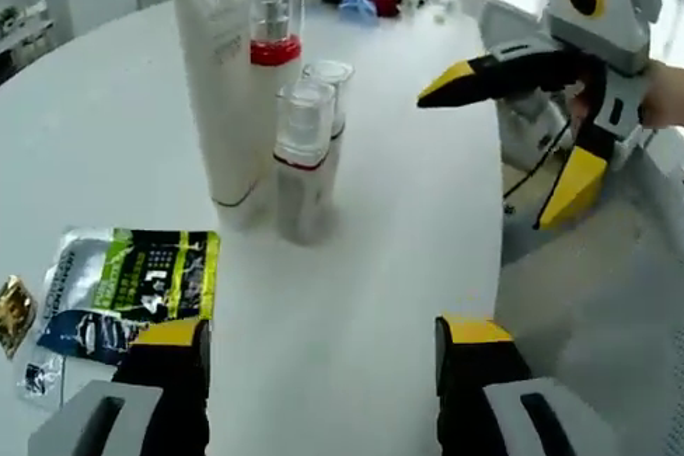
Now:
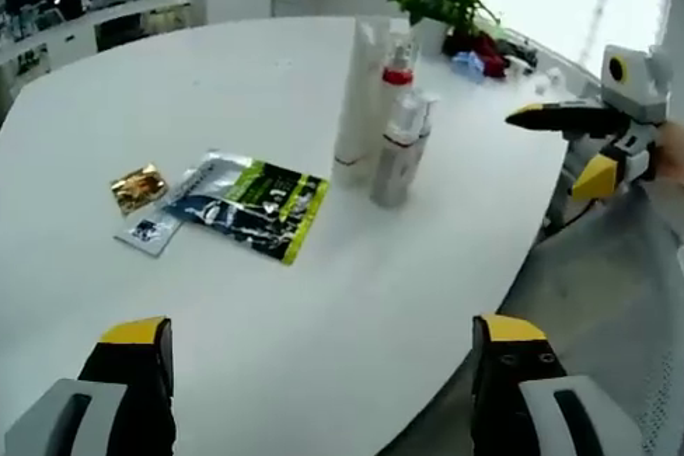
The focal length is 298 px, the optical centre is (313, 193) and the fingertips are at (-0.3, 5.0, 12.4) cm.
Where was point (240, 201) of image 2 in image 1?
[114, 305]
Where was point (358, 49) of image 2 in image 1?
[188, 24]
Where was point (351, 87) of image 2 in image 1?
[198, 94]
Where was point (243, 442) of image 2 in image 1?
out of view
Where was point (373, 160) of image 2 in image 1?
[269, 184]
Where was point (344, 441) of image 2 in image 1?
out of view
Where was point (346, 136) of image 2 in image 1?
[219, 169]
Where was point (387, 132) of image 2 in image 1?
[278, 151]
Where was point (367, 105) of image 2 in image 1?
[235, 112]
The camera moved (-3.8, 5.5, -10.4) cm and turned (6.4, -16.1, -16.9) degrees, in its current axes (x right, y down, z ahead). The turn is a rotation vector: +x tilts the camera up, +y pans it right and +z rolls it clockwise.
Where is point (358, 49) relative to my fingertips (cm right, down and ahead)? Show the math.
Match in image 1: (188, 24)
Lens distortion: too large to triangulate
Depth: about 22.9 cm
Right of the camera: about 3.8 cm
Down from the camera: about -12.2 cm
Offset = (right, down, depth) - fingertips = (3.8, -12.2, 22.9) - (-0.3, 5.0, 12.4) = (4.1, -17.2, 10.5) cm
Would the fingertips close on that exact spot? no
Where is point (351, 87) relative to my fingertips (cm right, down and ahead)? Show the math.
Match in image 1: (198, 94)
Lens distortion: too large to triangulate
Depth: about 25.7 cm
Right of the camera: about 3.4 cm
Down from the camera: about -9.7 cm
Offset = (right, down, depth) - fingertips = (3.4, -9.7, 25.7) - (-0.3, 5.0, 12.4) = (3.7, -14.7, 13.3) cm
Would the fingertips close on that exact spot? no
